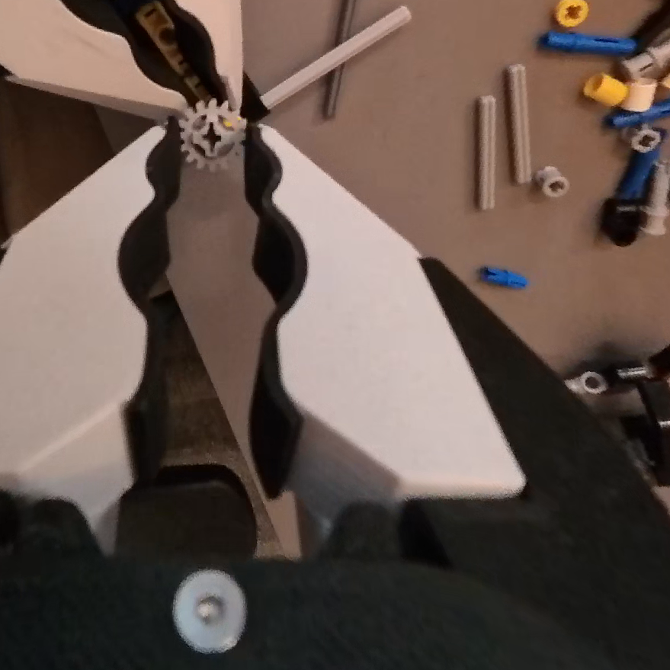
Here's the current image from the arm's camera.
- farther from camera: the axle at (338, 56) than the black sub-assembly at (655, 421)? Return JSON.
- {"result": false}
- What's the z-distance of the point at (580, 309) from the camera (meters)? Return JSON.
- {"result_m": 0.248}
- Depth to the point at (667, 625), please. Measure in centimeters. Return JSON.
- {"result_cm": 6.7}
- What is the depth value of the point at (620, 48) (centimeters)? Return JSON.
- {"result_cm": 17.5}
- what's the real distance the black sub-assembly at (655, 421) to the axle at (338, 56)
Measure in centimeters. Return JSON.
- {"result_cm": 16.9}
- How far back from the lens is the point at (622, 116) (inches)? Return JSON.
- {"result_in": 7.5}
